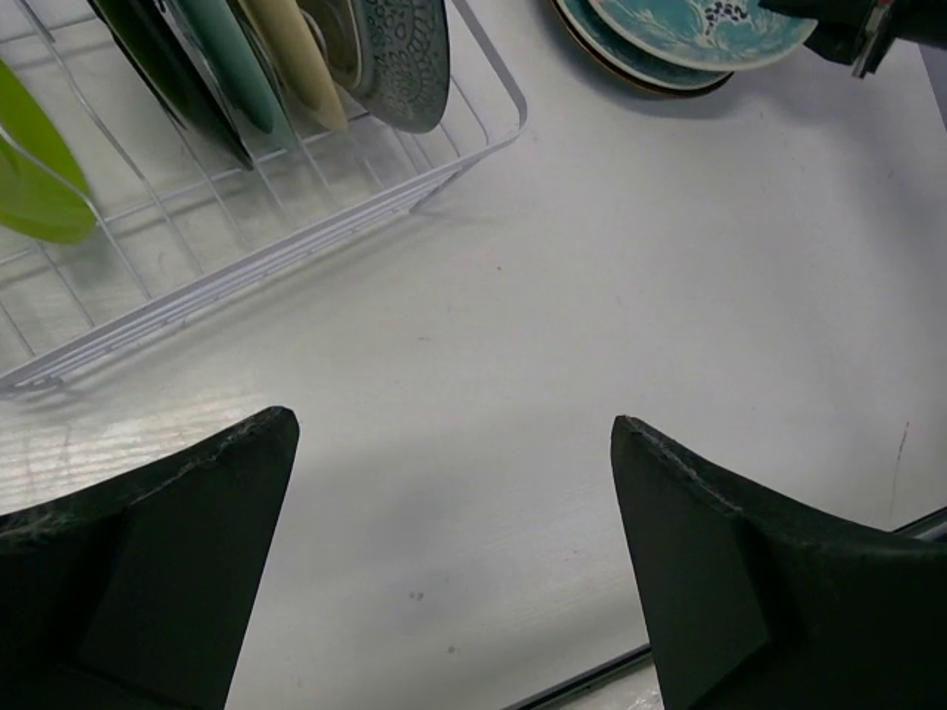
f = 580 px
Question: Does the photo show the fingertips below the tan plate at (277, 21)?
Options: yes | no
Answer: yes

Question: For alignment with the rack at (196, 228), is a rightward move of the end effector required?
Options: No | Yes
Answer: No

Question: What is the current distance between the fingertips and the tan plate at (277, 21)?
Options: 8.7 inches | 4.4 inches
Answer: 8.7 inches

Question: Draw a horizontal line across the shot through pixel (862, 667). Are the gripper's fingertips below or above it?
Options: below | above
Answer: above

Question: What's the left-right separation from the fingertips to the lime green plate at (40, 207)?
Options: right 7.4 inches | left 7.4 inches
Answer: left 7.4 inches

